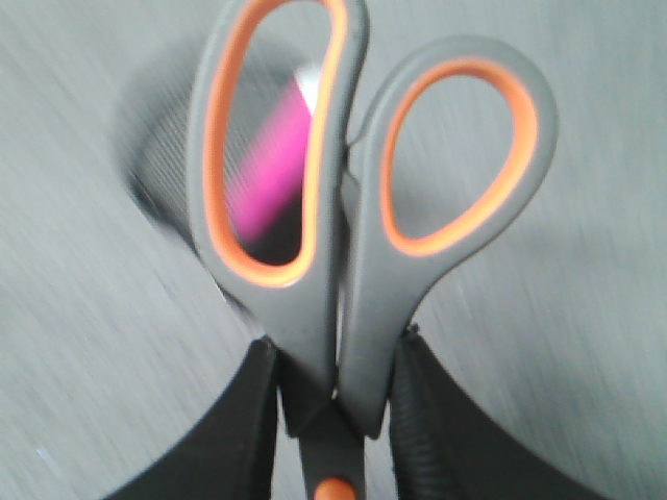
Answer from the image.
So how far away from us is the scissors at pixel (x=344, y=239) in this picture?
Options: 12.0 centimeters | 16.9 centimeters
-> 12.0 centimeters
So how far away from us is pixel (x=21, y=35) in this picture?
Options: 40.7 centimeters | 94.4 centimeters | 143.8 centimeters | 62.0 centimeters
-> 40.7 centimeters
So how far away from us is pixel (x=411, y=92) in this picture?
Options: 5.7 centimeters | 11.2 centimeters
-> 11.2 centimeters
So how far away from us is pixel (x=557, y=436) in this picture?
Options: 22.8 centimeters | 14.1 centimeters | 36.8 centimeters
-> 22.8 centimeters
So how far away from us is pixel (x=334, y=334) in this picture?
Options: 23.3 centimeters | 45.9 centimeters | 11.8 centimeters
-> 11.8 centimeters
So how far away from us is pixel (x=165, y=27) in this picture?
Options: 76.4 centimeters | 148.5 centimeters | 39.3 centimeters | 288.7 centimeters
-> 39.3 centimeters
